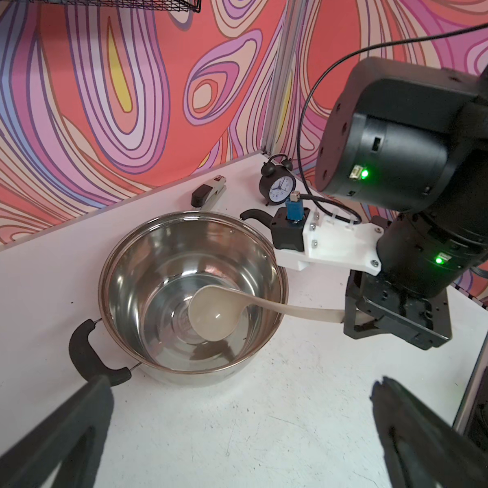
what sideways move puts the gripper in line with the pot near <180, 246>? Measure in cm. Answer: left by 11.0 cm
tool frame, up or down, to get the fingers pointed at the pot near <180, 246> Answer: down
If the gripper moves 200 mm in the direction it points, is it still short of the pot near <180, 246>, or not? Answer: yes
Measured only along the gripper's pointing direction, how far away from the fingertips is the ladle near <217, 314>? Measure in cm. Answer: 24.2 cm
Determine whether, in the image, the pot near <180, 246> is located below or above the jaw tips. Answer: above
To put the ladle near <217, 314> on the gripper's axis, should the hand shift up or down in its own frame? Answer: down
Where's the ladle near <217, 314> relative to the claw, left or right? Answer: left
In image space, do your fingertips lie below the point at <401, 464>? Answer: no
